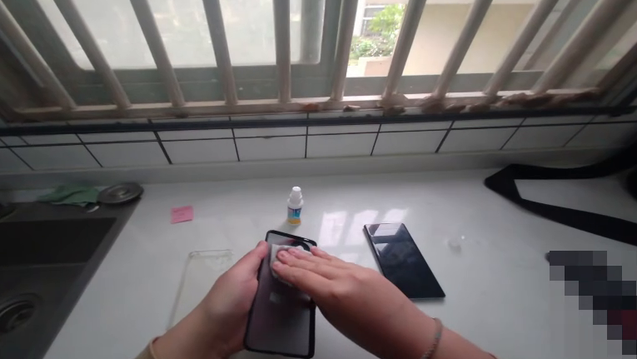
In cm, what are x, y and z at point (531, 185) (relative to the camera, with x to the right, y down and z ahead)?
(42.0, 1.6, 59.9)

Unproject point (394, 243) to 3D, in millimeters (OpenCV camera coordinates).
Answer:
(123, 141, 466)

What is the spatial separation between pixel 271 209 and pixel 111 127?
455mm

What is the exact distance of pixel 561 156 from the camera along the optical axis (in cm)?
70.2

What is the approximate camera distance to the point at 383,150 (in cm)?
61.9

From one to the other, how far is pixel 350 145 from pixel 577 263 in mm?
429

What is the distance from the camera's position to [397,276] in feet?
1.359

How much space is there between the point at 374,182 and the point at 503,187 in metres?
0.281

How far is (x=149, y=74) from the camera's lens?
42.3 cm

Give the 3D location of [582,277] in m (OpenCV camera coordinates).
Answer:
(0.371, 0.186, 0.438)

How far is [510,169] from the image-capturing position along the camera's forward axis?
0.689 meters

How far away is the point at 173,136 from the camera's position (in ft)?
1.651

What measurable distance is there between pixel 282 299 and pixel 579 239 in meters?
0.514

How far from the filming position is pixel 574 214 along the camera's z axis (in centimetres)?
56.1

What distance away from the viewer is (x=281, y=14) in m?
0.388

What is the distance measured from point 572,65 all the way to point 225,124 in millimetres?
663

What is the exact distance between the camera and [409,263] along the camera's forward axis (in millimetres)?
433
